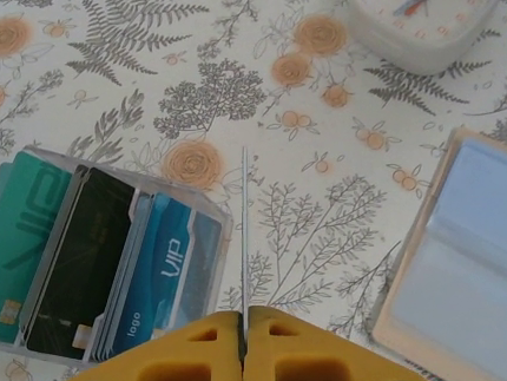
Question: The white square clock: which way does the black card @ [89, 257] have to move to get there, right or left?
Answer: right

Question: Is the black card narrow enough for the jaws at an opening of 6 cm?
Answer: yes

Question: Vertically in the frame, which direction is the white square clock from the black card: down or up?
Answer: up

